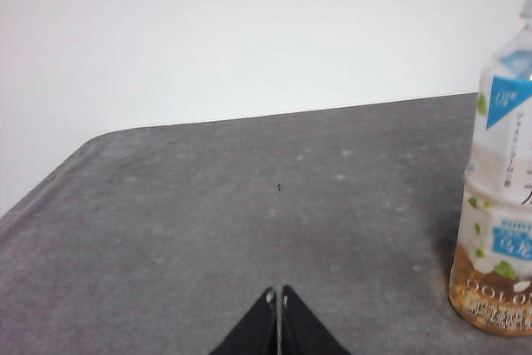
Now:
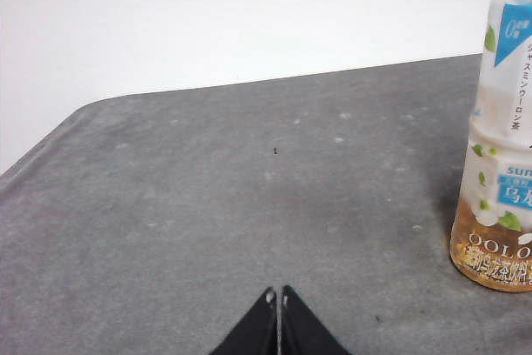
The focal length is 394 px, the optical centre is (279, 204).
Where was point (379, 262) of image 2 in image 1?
[380, 303]
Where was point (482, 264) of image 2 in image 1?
[480, 308]
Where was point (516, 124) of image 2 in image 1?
[508, 182]
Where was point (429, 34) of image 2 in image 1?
[428, 74]
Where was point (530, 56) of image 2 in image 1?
[519, 124]
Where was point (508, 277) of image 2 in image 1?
[505, 323]
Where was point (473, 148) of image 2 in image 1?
[468, 200]
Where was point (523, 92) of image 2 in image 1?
[513, 154]
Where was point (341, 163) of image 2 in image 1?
[343, 201]
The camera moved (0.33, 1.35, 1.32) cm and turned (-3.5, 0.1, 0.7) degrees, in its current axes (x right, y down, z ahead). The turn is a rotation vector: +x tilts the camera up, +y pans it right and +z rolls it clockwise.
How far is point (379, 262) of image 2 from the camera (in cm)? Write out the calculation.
Match in image 1: (380, 303)
Lens distortion: small
Corrected for the turn = (380, 303) rotated by (3.5, -0.1, -0.7) degrees = (379, 277)
Parallax in y = 277 − 262 = 15 px
Pixels from centre = 277 − 204 = 73 px
Depth = (focal length × move down − pixels from centre × move ahead) ÷ parallax = (394 × 1.35 − 73 × 1.32) ÷ 15 = (531.9 − 96.36) ÷ 15 = 435.54 ÷ 15 = 29.0 cm
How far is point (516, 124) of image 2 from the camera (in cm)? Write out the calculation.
Match in image 1: (508, 182)
Lens distortion: small
Corrected for the turn = (508, 182) rotated by (3.5, -0.1, -0.7) degrees = (508, 155)
Parallax in y = 155 − 124 = 31 px
Pixels from centre = 155 − 204 = -49 px
Depth = (focal length × move down − pixels from centre × move ahead) ÷ parallax = (394 × 1.35 − (-49) × 1.32) ÷ 31 = (531.9 − (-64.68)) ÷ 31 = 596.58 ÷ 31 = 19.2 cm
